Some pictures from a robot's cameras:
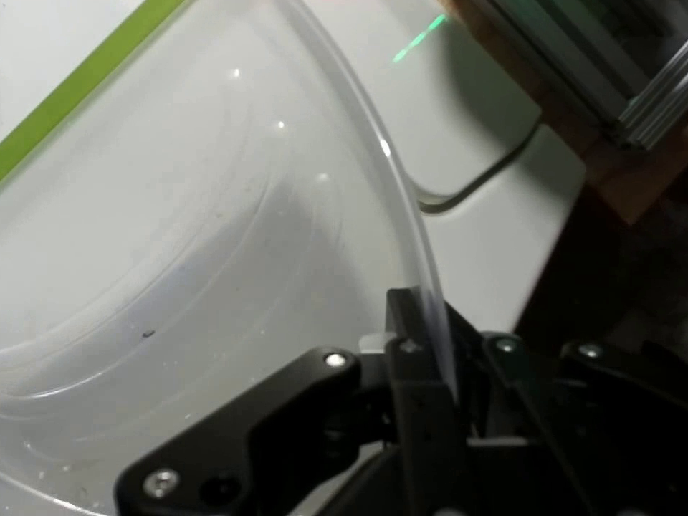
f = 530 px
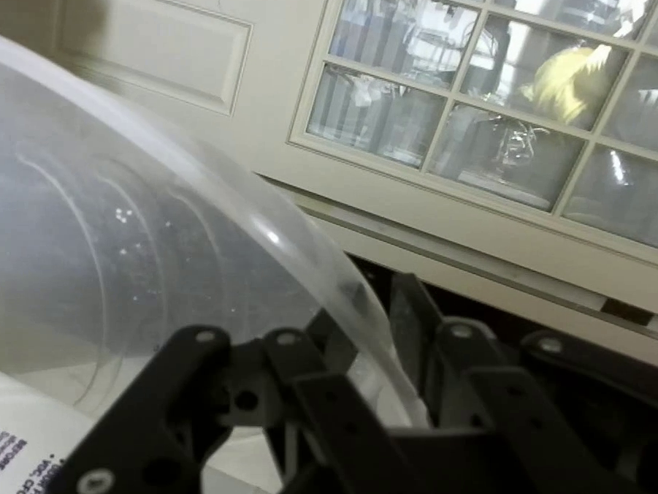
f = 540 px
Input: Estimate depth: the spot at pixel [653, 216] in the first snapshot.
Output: The camera is 1.331m from the spot at pixel [653, 216] in the first snapshot.
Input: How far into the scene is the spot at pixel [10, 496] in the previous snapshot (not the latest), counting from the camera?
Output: 0.179m or so.
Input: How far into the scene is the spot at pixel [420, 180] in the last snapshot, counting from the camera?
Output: Somewhere near 1.325m.
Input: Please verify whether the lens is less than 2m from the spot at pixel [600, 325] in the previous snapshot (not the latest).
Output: yep
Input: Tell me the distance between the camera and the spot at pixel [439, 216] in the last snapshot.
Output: 1.356m from the camera.
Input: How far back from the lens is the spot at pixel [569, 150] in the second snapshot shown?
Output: Its depth is about 1.263m.
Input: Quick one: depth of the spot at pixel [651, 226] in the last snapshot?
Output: Around 1.297m.
